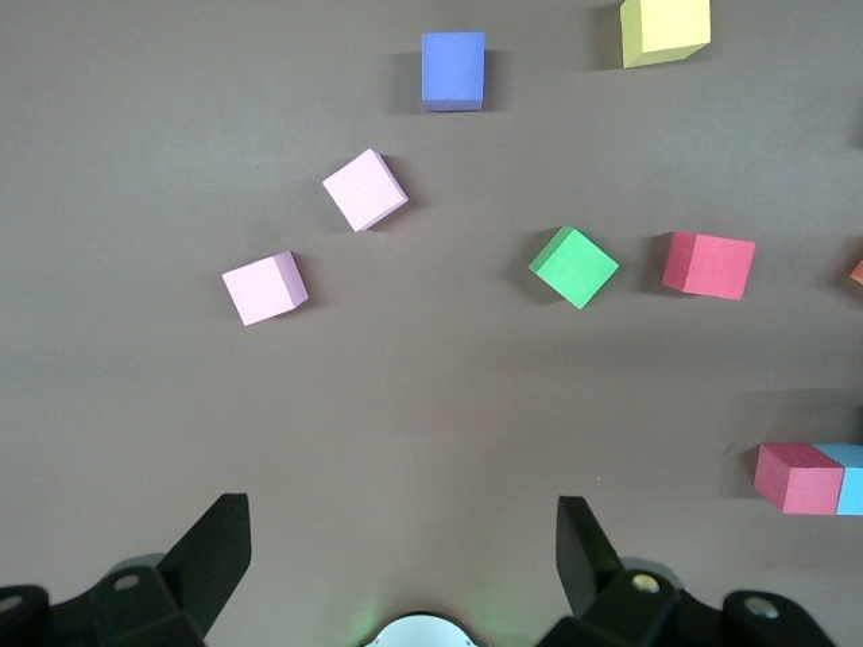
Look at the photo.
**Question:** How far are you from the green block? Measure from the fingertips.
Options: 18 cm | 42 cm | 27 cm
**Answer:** 42 cm

